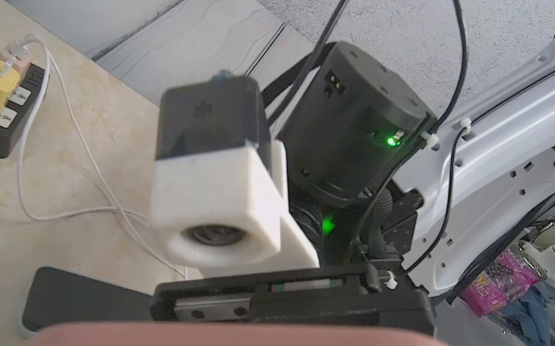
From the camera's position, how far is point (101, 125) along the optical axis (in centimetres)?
57.1

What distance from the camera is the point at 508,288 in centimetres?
85.6

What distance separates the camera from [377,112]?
195 mm

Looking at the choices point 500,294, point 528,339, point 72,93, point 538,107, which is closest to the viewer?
point 538,107

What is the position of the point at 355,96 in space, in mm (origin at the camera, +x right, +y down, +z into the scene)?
(34, -30, 195)

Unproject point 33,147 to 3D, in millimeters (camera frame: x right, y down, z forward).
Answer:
(-283, -26, 470)

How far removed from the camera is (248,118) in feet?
0.36

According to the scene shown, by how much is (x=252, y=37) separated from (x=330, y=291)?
0.63m

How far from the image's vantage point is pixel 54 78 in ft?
1.92

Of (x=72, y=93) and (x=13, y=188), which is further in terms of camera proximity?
(x=72, y=93)

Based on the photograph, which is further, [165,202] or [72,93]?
[72,93]

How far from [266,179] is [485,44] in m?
0.70

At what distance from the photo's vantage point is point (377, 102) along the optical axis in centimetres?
19.3

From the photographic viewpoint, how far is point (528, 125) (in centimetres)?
32.8

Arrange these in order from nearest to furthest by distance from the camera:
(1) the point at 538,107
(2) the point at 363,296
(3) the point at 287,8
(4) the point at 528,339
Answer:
(2) the point at 363,296 < (1) the point at 538,107 < (3) the point at 287,8 < (4) the point at 528,339

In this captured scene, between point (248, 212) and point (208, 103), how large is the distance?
0.03 meters

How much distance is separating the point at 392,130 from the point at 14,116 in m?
0.42

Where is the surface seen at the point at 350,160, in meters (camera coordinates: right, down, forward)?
(0.035, -0.004, 0.208)

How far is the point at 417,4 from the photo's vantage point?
69.3 cm

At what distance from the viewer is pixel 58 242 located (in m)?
0.40

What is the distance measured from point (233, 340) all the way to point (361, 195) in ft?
0.61

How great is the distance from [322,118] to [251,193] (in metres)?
0.11

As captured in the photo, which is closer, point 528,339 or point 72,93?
point 72,93
